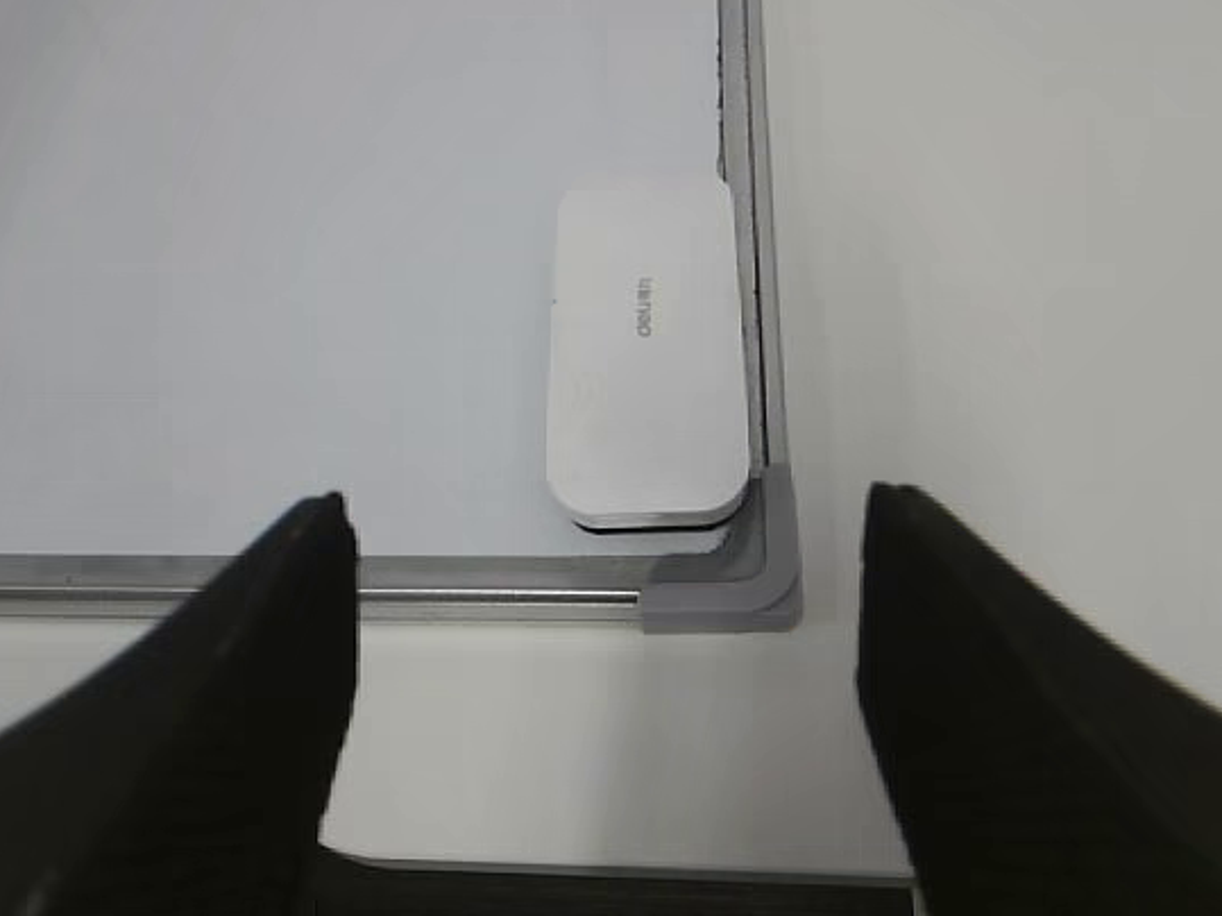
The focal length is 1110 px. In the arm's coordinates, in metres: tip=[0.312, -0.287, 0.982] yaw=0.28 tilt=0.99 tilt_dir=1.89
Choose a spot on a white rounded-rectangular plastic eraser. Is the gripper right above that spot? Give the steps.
White rounded-rectangular plastic eraser: at (649, 350)
Where the gripper would land: (647, 849)
Offset right in the picture ≈ 0.007 m
Offset up in the picture ≈ 0.143 m
Picture right, in the arm's axes = (cos(yaw), sin(yaw)) = (cos(0.28), sin(0.28)) = (0.961, 0.276)
Picture up, in the arm's axes = (-sin(yaw), cos(yaw)) = (-0.276, 0.961)
Move = offset right * picture right + offset up * picture up = 0.007 * (0.961, 0.276) + 0.143 * (-0.276, 0.961) = (-0.033, 0.139) m
Goal = tip + move = (0.312, -0.287) + (-0.033, 0.139) = (0.279, -0.148) m
Distance to move = sqrt((-0.033)^2 + 0.139^2) = 0.143 m
Lined up (within 0.02 m)? 0.143 >= 0.02, so no
